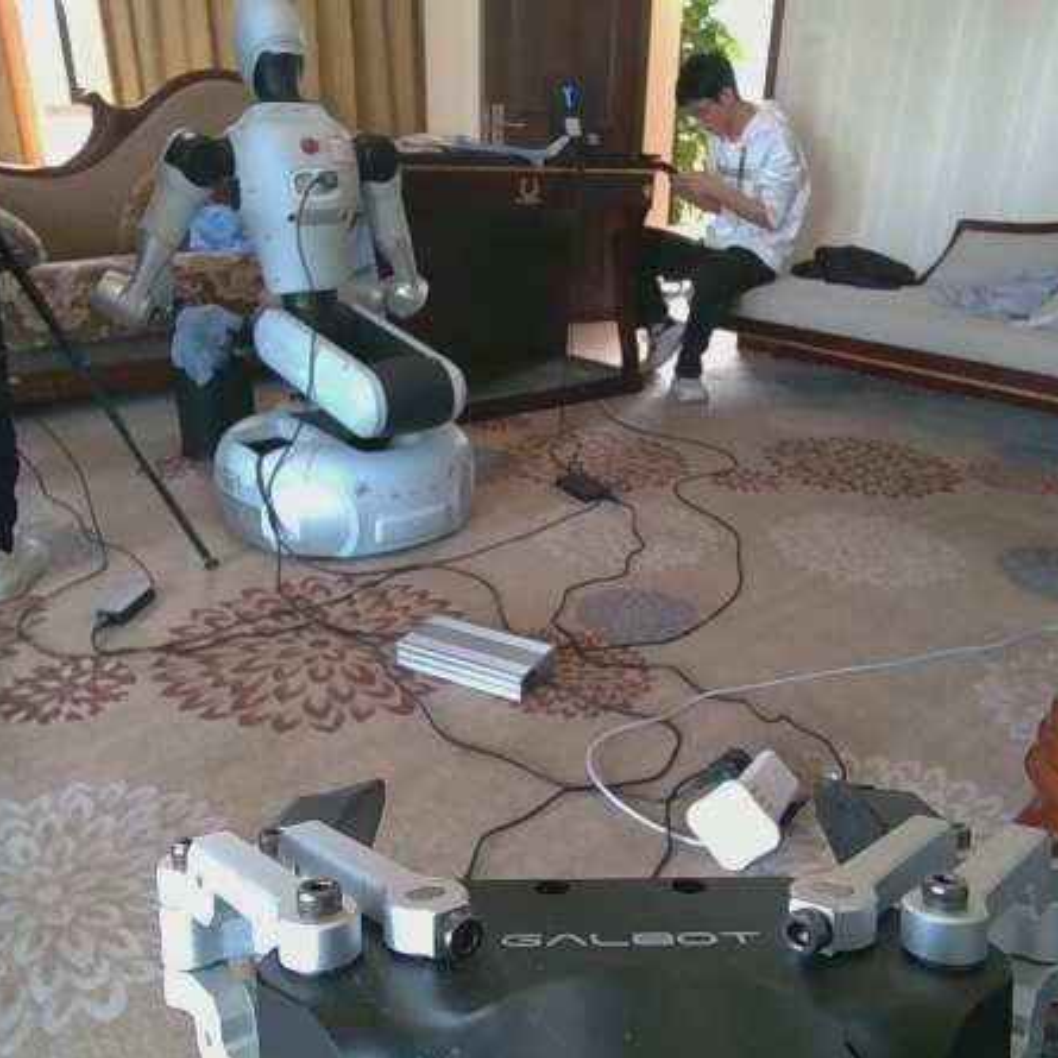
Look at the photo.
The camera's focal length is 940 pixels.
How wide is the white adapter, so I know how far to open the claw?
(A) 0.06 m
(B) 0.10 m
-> (B)
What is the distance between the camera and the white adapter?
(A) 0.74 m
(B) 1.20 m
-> (B)
